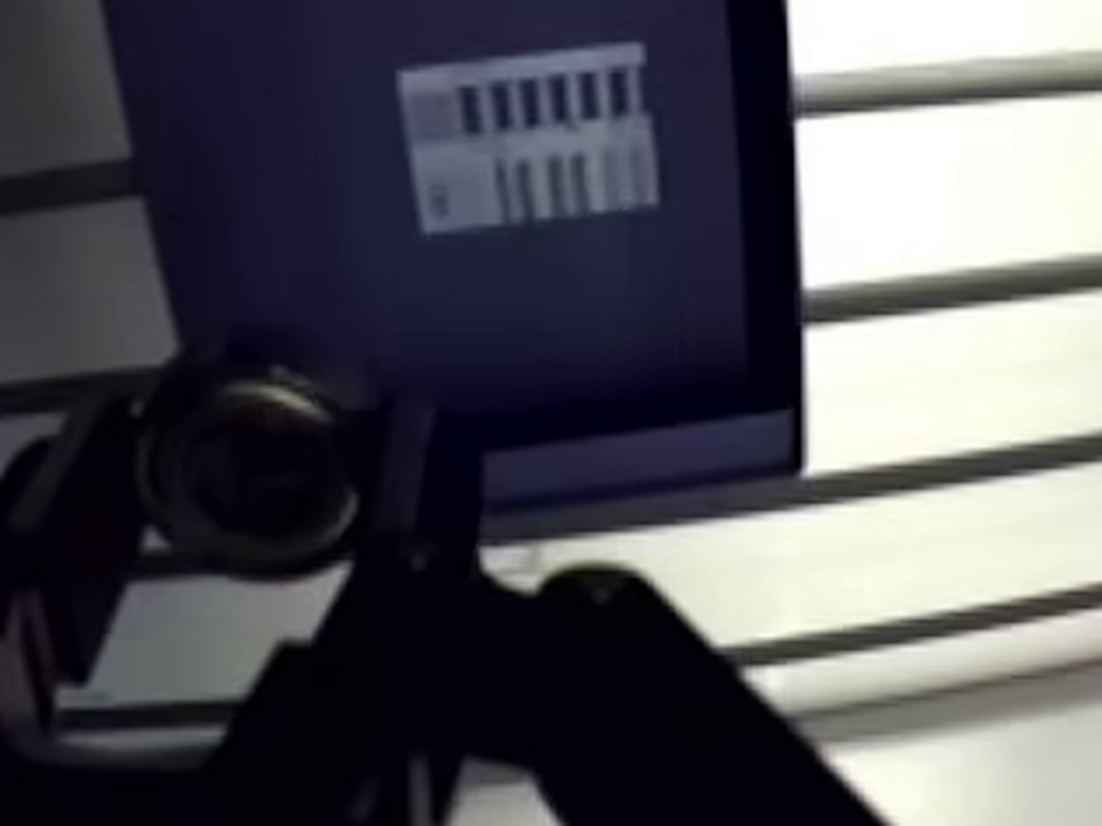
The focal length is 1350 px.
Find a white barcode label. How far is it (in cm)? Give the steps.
Position in the image: (526, 124)
Endpoints: (410, 153), (649, 124)
Apparent size = sqrt((649 - 410)^2 + (153 - 124)^2) = 241 px
Real size ≈ 5.0 cm
Depth = focal length * real size / apparent size = 1350 * 5.0 / 241 = 28.0 cm
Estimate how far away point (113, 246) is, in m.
0.289
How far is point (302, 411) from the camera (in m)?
0.172
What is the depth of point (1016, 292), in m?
0.304
